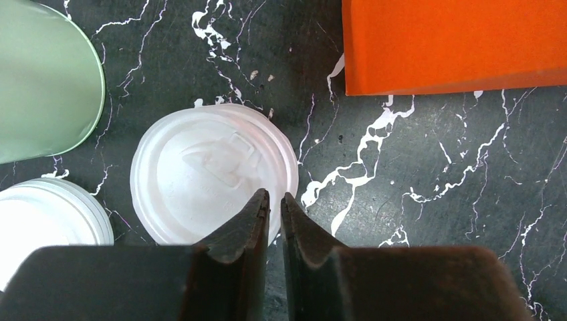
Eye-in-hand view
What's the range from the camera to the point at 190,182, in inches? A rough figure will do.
About 7 inches.
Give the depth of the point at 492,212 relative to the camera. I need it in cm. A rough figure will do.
About 21 centimetres.
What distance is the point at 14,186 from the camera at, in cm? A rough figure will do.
About 20 centimetres.
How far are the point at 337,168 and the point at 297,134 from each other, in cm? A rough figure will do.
About 4 centimetres.
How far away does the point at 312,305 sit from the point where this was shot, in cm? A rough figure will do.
About 6 centimetres.
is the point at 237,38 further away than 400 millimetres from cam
No.
